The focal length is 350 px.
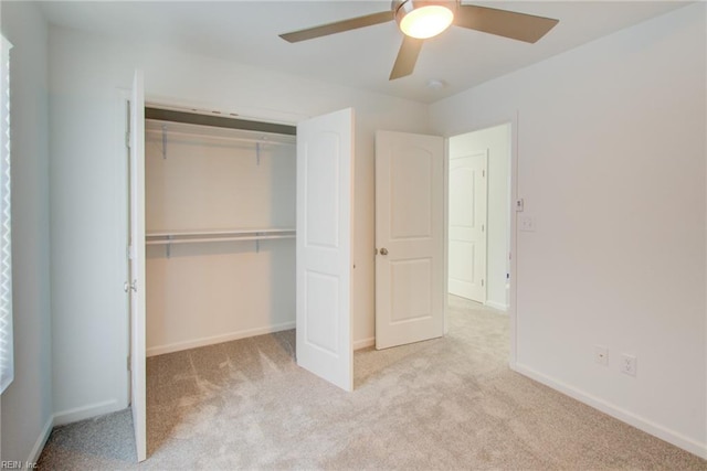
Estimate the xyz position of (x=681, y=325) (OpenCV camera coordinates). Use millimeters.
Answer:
(1804, 499, 1947)

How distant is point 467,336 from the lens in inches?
142

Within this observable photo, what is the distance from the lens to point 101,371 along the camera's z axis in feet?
7.41

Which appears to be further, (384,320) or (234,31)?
(384,320)

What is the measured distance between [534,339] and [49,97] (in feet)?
11.8

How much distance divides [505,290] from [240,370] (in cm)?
333

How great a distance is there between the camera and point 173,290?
322 cm

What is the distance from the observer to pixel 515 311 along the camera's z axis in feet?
9.29

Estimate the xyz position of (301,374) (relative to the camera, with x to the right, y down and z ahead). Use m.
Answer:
(-0.41, 1.09, 2.77)

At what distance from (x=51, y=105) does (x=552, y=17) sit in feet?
9.71

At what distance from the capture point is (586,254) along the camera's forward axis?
2.36 m

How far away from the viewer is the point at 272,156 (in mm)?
3615

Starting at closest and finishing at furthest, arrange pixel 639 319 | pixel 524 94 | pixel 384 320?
pixel 639 319, pixel 524 94, pixel 384 320

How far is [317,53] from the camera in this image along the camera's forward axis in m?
2.51

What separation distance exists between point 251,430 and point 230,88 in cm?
236

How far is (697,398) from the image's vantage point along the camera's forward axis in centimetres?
189

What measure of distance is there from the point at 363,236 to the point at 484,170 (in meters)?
2.39

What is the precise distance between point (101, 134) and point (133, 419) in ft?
5.84

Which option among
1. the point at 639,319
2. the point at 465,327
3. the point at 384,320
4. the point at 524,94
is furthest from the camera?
the point at 465,327

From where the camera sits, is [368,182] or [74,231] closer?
[74,231]

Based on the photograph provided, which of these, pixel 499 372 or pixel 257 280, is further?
pixel 257 280

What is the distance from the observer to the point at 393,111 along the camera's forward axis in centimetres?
346

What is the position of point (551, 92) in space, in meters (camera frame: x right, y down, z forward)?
(1.42, -1.03, 2.54)
